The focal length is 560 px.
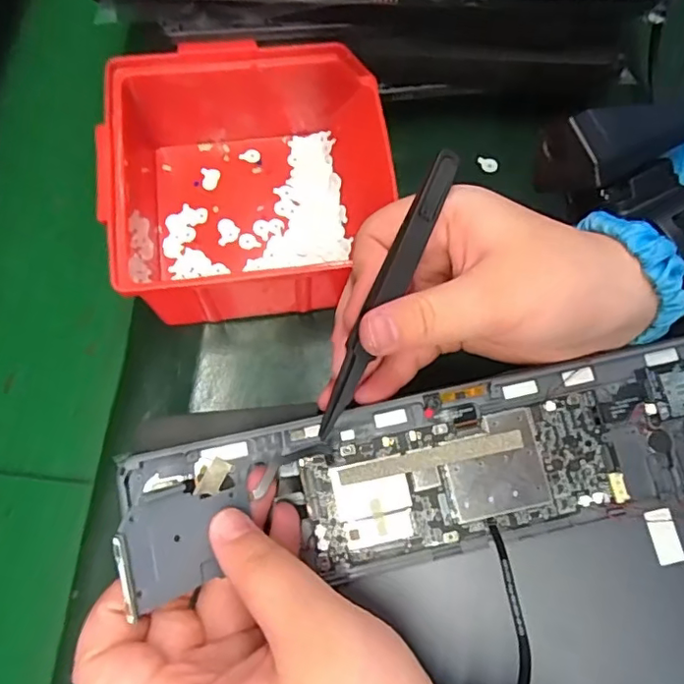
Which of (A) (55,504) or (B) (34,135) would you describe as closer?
(A) (55,504)

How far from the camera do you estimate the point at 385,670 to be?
0.154m

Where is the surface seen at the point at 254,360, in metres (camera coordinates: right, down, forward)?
(-0.047, 0.010, 0.298)

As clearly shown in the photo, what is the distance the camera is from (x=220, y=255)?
30.6cm

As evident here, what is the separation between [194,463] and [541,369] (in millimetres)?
147

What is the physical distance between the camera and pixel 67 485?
0.289 metres

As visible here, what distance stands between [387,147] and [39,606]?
299 mm

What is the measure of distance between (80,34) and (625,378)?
0.369 m

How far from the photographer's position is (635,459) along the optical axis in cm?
22.8

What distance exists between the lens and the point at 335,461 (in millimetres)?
225

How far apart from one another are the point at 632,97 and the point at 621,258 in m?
0.167

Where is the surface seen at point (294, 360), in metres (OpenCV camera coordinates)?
(-0.025, 0.010, 0.299)

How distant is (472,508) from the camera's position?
22.2 cm

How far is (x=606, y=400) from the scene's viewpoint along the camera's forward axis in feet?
0.761

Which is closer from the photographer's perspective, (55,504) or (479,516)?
(479,516)

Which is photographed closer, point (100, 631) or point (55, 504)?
point (100, 631)

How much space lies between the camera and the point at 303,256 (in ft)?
1.002

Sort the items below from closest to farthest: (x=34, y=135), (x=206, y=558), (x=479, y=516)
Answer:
1. (x=206, y=558)
2. (x=479, y=516)
3. (x=34, y=135)

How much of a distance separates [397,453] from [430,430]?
0.054 feet

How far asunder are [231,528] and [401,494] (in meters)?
0.070

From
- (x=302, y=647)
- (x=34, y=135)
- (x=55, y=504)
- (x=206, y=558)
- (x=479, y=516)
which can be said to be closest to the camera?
(x=302, y=647)

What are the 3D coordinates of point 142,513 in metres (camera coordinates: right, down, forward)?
(-0.061, 0.053, 0.172)

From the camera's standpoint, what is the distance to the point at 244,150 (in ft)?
1.067
